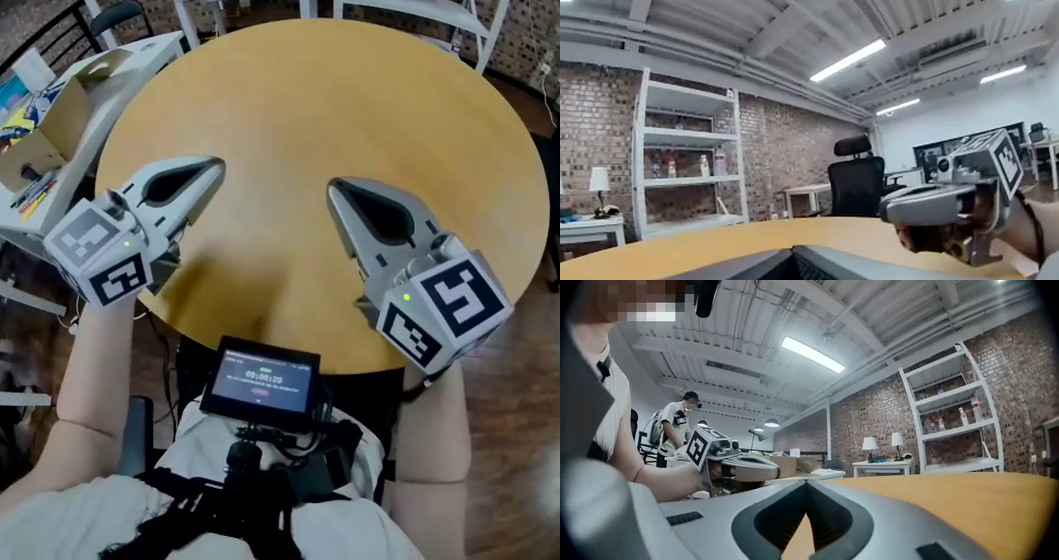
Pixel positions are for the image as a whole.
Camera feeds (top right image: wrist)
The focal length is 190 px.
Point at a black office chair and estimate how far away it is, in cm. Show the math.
Pixel: (861, 178)
Endpoints: (827, 175), (883, 177)
Apparent size = sqrt((883 - 827)^2 + (177 - 175)^2) = 56 px
Physical size: about 48.2 cm
Depth = focal length * physical size / apparent size = 190 * 48.2 / 56 = 163.5 cm
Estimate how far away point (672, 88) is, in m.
1.518
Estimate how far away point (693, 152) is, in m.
2.157
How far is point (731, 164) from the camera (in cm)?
253.0
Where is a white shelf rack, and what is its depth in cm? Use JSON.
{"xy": [691, 157], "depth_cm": 212.6}
